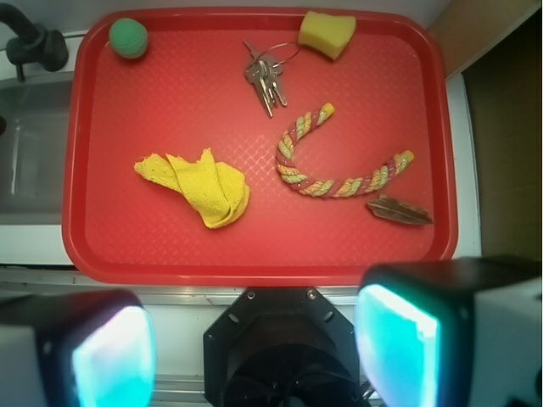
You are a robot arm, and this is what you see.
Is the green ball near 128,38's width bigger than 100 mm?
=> no
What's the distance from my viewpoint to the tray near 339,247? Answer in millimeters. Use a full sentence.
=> The range from the camera to the tray near 339,247 is 294 mm.
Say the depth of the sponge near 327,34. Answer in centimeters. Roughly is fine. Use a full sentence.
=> The distance from the camera to the sponge near 327,34 is 29 cm.
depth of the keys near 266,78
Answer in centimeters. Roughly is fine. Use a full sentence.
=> Looking through the camera, the keys near 266,78 is about 30 cm away.
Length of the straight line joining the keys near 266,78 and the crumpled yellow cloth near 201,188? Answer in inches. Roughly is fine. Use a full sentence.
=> The direct distance between the keys near 266,78 and the crumpled yellow cloth near 201,188 works out to 6 in.
